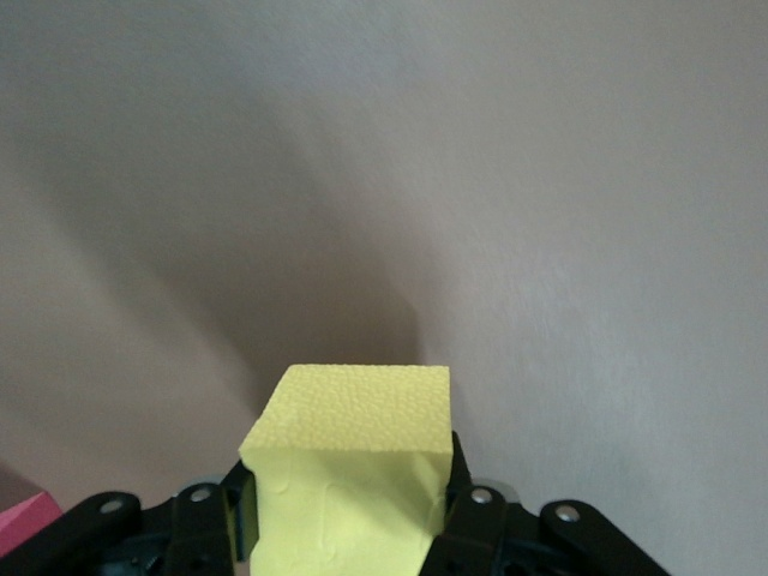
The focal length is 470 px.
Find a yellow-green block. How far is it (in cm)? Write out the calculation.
Location: (348, 450)
Endpoints: (252, 470), (449, 470)
Span in pixels = 449 − 252 = 197 px
True span ≈ 5.2 cm
Distance = focal length × true span ÷ span in pixels = 470 × 5.2 ÷ 197 = 12.4 cm
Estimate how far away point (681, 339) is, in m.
0.191
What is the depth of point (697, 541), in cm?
21.4
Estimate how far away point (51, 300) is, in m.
0.202
